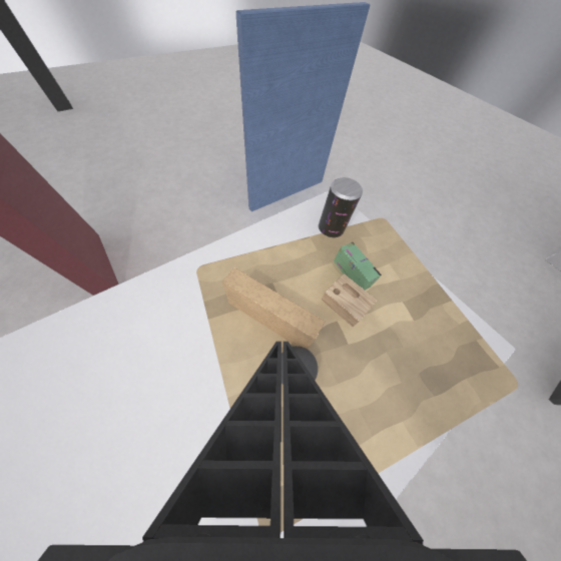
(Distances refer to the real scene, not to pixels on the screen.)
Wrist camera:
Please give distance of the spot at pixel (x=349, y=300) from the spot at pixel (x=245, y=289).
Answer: 19.8 centimetres
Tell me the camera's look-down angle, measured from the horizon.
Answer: 60°
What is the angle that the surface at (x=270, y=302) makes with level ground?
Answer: 0°
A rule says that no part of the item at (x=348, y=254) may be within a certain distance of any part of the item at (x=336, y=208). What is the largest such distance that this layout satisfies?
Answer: 5.3 centimetres
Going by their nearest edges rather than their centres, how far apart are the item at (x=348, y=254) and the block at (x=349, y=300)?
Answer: 0.8 centimetres
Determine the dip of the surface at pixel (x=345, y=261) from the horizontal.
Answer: 89°
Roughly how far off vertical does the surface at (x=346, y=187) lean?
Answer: 90°
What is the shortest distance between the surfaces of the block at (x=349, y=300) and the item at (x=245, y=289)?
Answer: 7.0 centimetres
